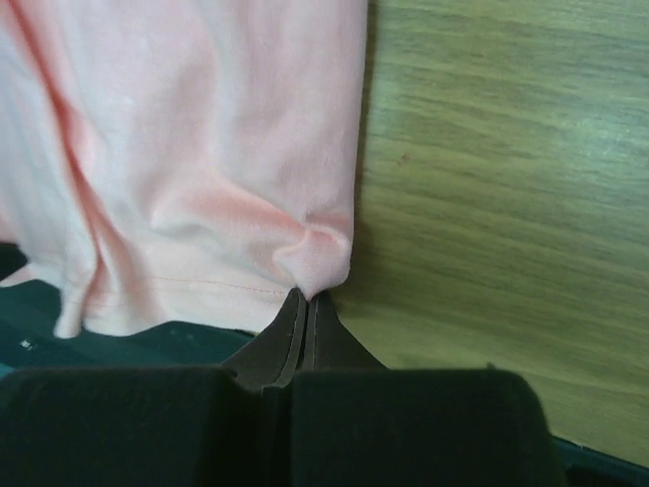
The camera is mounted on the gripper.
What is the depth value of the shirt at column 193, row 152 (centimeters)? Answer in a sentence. The z-distance from the camera to the shirt at column 193, row 152 is 14.4 cm.
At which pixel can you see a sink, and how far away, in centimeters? I can't spot any sink.
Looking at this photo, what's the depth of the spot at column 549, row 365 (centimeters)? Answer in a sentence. Along the camera's viewing axis, the spot at column 549, row 365 is 14.7 cm out.
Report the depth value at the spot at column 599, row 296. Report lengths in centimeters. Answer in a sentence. The distance between the lens and the spot at column 599, row 296 is 12.7 cm.
